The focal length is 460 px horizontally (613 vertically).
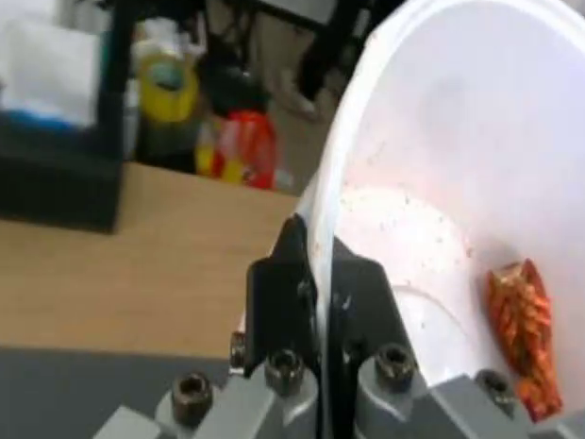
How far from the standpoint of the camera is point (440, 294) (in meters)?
0.220

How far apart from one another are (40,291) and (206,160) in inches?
39.25

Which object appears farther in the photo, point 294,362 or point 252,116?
point 252,116

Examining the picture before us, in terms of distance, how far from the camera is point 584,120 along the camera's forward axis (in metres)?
0.211

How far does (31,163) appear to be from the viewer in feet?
1.718

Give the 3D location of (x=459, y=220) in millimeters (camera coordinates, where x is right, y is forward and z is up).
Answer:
(83, 234, 0)

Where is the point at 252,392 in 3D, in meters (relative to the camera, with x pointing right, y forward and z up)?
(-0.008, 0.086, -0.025)

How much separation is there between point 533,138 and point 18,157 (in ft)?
1.718

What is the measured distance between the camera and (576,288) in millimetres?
226

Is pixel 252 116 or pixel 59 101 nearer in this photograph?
pixel 59 101

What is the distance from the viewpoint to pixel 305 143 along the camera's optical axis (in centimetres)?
238.6

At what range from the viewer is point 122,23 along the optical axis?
719 millimetres

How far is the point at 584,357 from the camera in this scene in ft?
0.729

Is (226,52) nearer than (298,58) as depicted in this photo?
Yes

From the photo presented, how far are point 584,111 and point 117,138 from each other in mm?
523

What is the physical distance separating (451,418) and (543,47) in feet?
0.533

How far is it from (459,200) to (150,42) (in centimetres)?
96.8

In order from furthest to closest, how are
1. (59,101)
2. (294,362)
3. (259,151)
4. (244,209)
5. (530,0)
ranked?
(259,151)
(244,209)
(59,101)
(530,0)
(294,362)

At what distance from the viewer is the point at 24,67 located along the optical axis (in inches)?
19.95

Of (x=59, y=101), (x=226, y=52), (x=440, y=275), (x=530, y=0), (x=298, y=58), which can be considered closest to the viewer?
(x=530, y=0)

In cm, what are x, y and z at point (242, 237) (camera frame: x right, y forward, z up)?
(-8.0, 71.9, -2.1)

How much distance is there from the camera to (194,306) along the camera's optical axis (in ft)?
2.007

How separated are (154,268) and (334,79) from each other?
7.736 feet
